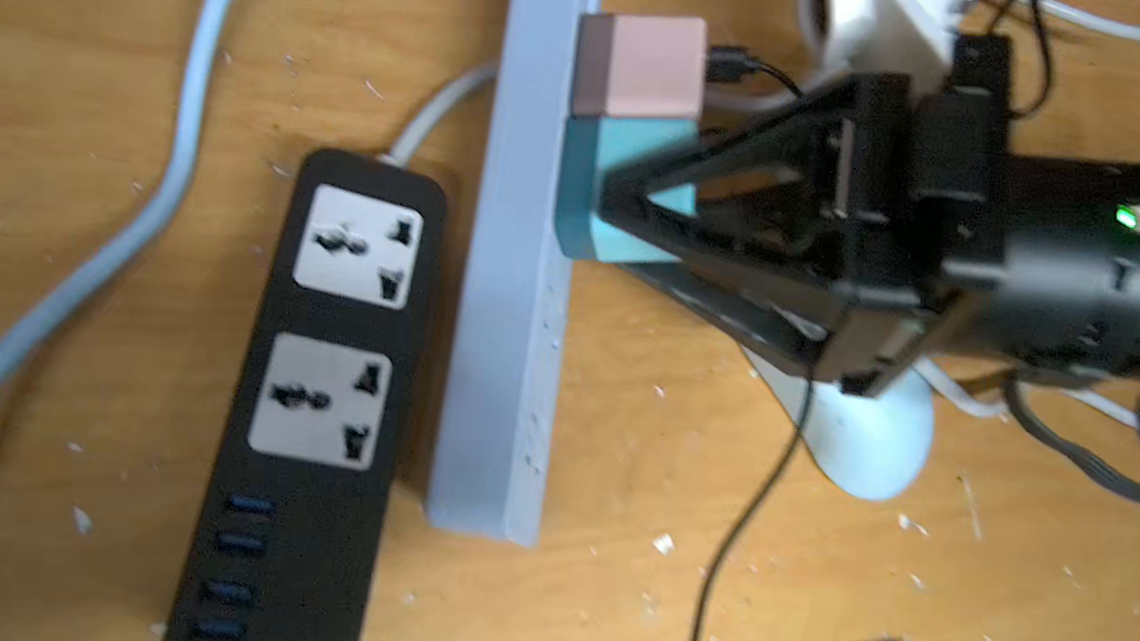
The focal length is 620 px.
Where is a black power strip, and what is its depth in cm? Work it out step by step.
Location: (276, 582)
Edge pixels: (230, 414), (396, 455)
Apparent size = √((396 - 230)² + (455 - 414)²) = 171 px
True size ≈ 4.7 cm
Distance from the camera = focal length × true size / apparent size = 620 × 4.7 / 171 = 17.0 cm
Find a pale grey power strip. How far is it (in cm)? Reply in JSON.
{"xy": [497, 421], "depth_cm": 18.7}
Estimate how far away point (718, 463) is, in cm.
25.5
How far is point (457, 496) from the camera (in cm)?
18.3
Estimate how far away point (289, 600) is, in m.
0.17
